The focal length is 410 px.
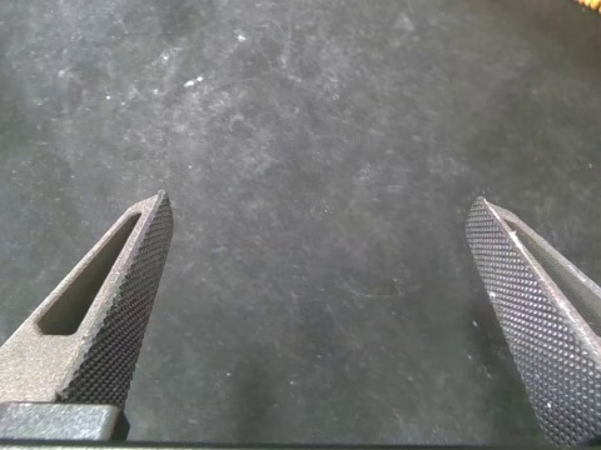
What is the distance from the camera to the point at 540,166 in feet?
0.55

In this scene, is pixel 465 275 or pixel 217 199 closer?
pixel 465 275

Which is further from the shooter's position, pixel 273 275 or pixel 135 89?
pixel 135 89

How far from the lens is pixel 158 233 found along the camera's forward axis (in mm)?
120

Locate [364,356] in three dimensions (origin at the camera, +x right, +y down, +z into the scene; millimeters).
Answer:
(27, 56, 172)

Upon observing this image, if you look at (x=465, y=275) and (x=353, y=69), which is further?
(x=353, y=69)

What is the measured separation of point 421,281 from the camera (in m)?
0.17

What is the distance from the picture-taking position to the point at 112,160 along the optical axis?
23.5cm

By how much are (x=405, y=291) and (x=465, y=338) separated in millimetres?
29

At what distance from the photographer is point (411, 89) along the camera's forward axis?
0.19 meters

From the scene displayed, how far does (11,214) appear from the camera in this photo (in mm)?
244

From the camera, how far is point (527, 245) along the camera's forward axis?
0.377 feet

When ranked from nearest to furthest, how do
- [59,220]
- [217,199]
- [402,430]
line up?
1. [402,430]
2. [217,199]
3. [59,220]

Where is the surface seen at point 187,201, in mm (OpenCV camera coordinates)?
(-60, -12, 215)

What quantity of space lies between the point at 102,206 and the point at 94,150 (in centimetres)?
3.8

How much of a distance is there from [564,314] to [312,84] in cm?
15.8

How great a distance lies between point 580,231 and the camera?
158 millimetres

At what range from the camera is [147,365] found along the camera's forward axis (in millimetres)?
199

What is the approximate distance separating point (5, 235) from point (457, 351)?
0.26 m

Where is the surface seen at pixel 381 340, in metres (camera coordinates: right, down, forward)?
(0.034, 0.049, 0.171)

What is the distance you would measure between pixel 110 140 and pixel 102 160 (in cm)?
1.3

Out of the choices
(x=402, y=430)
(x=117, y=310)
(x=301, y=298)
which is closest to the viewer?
(x=117, y=310)

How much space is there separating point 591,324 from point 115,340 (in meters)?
0.11
